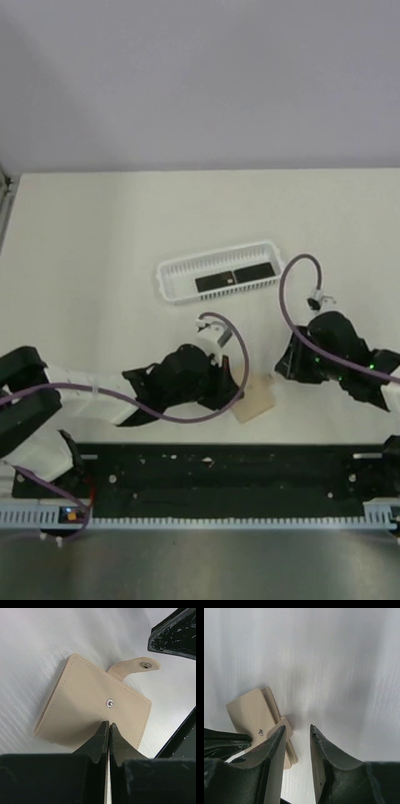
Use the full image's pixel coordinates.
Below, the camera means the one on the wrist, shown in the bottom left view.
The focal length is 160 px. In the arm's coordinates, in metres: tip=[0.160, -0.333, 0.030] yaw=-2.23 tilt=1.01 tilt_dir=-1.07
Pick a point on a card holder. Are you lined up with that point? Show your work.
Card holder: pixel (85, 706)
Where the gripper would land, going straight down: (99, 725)
Gap right in the image ≈ -0.023 m
Gap up in the image ≈ 0.019 m
Image right, in the arm's axes = (cos(yaw), sin(yaw)) = (cos(-2.23), sin(-2.23)) = (-0.612, -0.790)
Image up, in the arm's axes = (-sin(yaw), cos(yaw)) = (0.790, -0.612)
Move = gap right · image right + gap up · image up = -0.023 · (-0.612, -0.790) + 0.019 · (0.790, -0.612) = (0.029, 0.007) m
Goal = tip + move = (0.160, -0.333) + (0.029, 0.007) = (0.189, -0.326) m
Length of the move = √(0.029² + 0.007²) = 0.030 m
Lined up (within 0.02 m)? 0.030 ≥ 0.02, so no
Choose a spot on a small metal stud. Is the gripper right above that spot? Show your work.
Small metal stud: pixel (109, 703)
Where the gripper would land, going straight down: (99, 725)
Gap right in the image ≈ 0.002 m
Gap up in the image ≈ 0.022 m
Image right, in the arm's axes = (cos(yaw), sin(yaw)) = (cos(-2.23), sin(-2.23)) = (-0.612, -0.790)
Image up, in the arm's axes = (-sin(yaw), cos(yaw)) = (0.790, -0.612)
Move = gap right · image right + gap up · image up = 0.002 · (-0.612, -0.790) + 0.022 · (0.790, -0.612) = (0.016, -0.015) m
Goal = tip + move = (0.160, -0.333) + (0.016, -0.015) = (0.176, -0.348) m
Length of the move = √(0.016² + (-0.015)²) = 0.022 m
Lined up (within 0.02 m)? 0.022 ≥ 0.02, so no
